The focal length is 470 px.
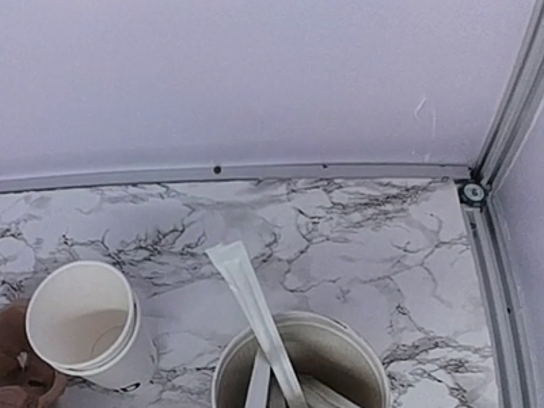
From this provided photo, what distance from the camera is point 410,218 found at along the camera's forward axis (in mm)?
512

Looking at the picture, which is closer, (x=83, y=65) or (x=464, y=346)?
(x=464, y=346)

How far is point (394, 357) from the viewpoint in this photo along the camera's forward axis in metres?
0.418

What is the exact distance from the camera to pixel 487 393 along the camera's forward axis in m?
0.391

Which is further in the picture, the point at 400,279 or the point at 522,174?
the point at 522,174

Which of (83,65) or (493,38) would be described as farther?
(83,65)

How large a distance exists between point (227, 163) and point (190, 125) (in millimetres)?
72

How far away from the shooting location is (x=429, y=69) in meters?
0.461

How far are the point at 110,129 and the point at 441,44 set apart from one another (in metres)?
0.379

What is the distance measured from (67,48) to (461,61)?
405 millimetres

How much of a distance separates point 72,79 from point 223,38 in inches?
6.74

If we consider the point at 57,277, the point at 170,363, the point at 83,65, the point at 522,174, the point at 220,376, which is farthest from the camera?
the point at 522,174

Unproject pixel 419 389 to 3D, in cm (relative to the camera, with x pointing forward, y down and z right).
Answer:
(39.8, 16.9, 14.1)

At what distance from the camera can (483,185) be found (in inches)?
22.04

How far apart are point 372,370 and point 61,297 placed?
24.4cm

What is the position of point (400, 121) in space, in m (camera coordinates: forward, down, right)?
(0.520, -0.095, 0.148)

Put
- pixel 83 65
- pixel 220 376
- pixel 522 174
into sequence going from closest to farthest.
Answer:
pixel 220 376, pixel 83 65, pixel 522 174

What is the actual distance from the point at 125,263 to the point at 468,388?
37.6cm

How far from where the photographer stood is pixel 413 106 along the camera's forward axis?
0.502 m

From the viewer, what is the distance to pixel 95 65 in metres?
0.452

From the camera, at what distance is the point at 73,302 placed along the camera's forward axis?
1.147 ft

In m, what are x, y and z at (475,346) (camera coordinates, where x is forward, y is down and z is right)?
(0.420, 0.135, 0.204)

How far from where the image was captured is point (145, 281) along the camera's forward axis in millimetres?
474
